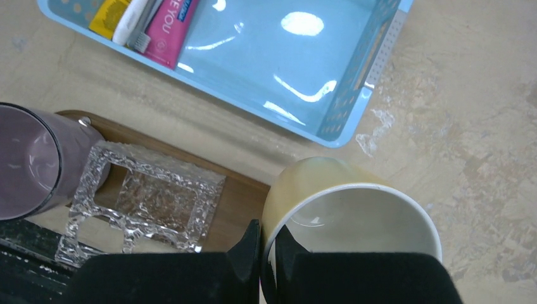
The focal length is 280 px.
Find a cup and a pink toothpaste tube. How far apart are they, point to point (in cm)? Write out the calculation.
Cup: at (30, 166), depth ≈ 27.2 cm
Pink toothpaste tube: at (166, 31), depth ≈ 30.0 cm
Gap in the image plane ≈ 19.4 cm
Depth gap = 30.0 − 27.2 = 2.8 cm
Straight-line distance = √(gap in the image plane² + depth gap²) = √(19.4² + 2.8²) = 19.6 cm
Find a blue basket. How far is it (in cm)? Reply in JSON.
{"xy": [287, 57], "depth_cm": 32.5}
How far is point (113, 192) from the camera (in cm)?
29.1
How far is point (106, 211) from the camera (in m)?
0.214
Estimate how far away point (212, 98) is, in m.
0.323
